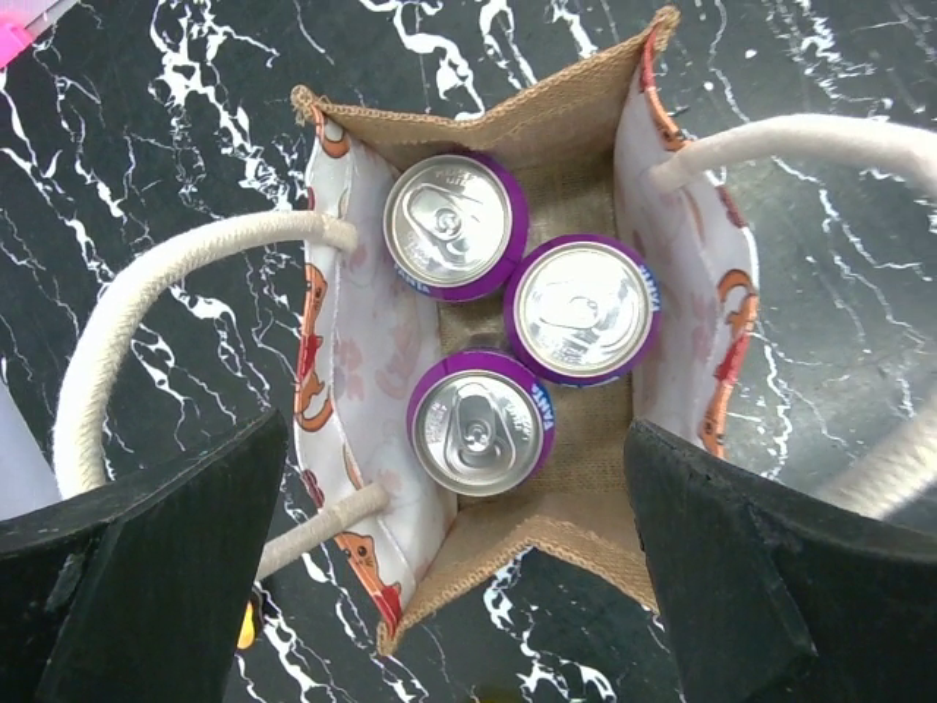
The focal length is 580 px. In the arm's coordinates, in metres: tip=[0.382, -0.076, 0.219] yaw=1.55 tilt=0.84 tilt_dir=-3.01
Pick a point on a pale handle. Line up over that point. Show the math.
Pale handle: at (899, 150)
Where the gripper would land: (491, 391)
Gap right in the image ≈ 0.092 m
Gap up in the image ≈ 0.060 m
Image right, in the arm's axes = (cos(yaw), sin(yaw)) = (cos(1.55), sin(1.55)) = (0.021, 1.000)
Image up, in the arm's axes = (-sin(yaw), cos(yaw)) = (-1.000, 0.021)
Move = gap right × image right + gap up × image up = 0.092 × (0.021, 1.000) + 0.060 × (-1.000, 0.021) = (-0.058, 0.093) m
Goal = tip + move = (0.382, -0.076) + (-0.058, 0.093) = (0.324, 0.017) m
Distance to move = √((-0.058)² + 0.093²) = 0.110 m
Lined up already (within 0.02 m)? 0.110 ≥ 0.02, so no
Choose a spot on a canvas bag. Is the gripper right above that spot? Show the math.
Canvas bag: at (600, 160)
Where the gripper would land: (491, 391)
Gap right in the image ≈ 0.050 m
Gap up in the image ≈ 0.119 m
Image right, in the arm's axes = (cos(yaw), sin(yaw)) = (cos(1.55), sin(1.55)) = (0.021, 1.000)
Image up, in the arm's axes = (-sin(yaw), cos(yaw)) = (-1.000, 0.021)
Move = gap right × image right + gap up × image up = 0.050 × (0.021, 1.000) + 0.119 × (-1.000, 0.021) = (-0.118, 0.052) m
Goal = tip + move = (0.382, -0.076) + (-0.118, 0.052) = (0.264, -0.024) m
Distance to move = √((-0.118)² + 0.052²) = 0.129 m
Lined up (within 0.02 m)? 0.129 ≥ 0.02, so no
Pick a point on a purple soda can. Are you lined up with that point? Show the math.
Purple soda can: at (457, 220)
Where the gripper would land: (491, 391)
Gap right in the image ≈ -0.014 m
Gap up in the image ≈ 0.070 m
Image right, in the arm's axes = (cos(yaw), sin(yaw)) = (cos(1.55), sin(1.55)) = (0.021, 1.000)
Image up, in the arm's axes = (-sin(yaw), cos(yaw)) = (-1.000, 0.021)
Move = gap right × image right + gap up × image up = -0.014 × (0.021, 1.000) + 0.070 × (-1.000, 0.021) = (-0.070, -0.013) m
Goal = tip + move = (0.382, -0.076) + (-0.070, -0.013) = (0.312, -0.089) m
Distance to move = √((-0.070)² + (-0.013)²) = 0.071 m
Lined up (within 0.02 m)? 0.071 ≥ 0.02, so no
